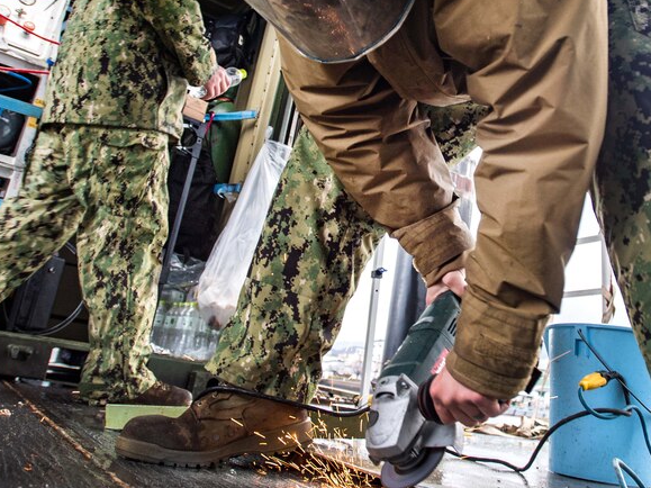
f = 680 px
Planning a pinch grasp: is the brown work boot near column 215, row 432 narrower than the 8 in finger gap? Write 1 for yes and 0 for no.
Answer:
1
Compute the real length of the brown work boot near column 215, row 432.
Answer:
13.2 in
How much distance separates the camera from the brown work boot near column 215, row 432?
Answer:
45.2 in
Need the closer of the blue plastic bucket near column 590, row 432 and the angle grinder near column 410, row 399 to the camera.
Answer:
the angle grinder
